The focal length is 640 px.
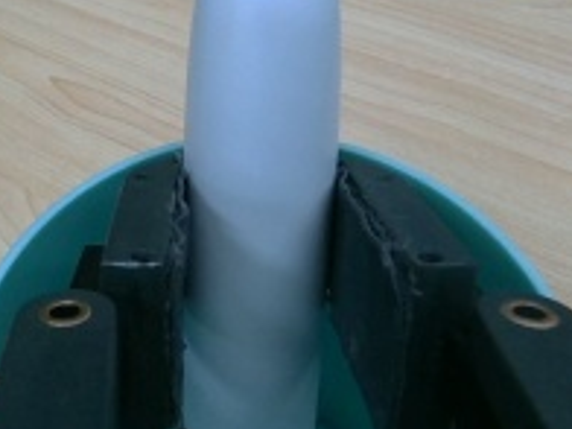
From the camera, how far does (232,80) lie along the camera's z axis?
0.275 feet

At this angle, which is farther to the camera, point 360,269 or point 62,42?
point 62,42

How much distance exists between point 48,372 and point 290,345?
4.2 cm

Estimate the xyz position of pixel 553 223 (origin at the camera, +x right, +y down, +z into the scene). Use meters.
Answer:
(0.092, 0.002, 0.235)

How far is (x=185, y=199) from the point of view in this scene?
91 millimetres

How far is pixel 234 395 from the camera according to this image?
94 millimetres

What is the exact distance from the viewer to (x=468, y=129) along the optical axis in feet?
0.862

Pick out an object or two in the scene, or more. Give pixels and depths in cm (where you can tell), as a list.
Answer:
- cup [10,304]
- toothbrush handle [258,185]: 8.7 cm

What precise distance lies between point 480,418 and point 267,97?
1.79 inches

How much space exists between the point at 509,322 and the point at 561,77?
0.245m

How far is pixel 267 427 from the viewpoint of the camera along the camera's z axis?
96 mm

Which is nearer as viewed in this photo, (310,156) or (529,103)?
(310,156)

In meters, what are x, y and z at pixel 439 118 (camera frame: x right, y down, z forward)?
(0.061, -0.040, 0.266)

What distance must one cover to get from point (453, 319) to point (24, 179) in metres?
0.196

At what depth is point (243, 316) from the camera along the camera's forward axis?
9.1 cm

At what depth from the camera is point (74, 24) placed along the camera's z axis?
29.1cm

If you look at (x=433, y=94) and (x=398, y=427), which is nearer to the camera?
(x=398, y=427)

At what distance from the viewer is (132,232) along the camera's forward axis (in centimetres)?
7.7
